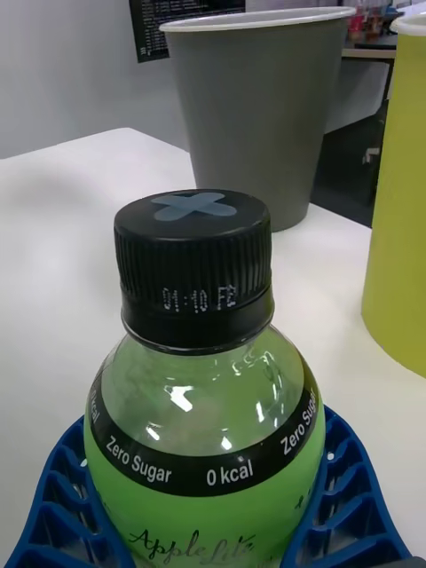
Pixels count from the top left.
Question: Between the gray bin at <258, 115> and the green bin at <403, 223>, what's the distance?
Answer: 19.6 cm

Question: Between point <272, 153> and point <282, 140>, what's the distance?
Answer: 1.6 cm

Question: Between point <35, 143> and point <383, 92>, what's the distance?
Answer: 305.8 cm

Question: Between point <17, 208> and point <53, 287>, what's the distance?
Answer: 26.0 cm

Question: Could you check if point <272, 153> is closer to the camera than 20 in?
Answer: yes

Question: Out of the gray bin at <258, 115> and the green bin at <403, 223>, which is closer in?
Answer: the green bin

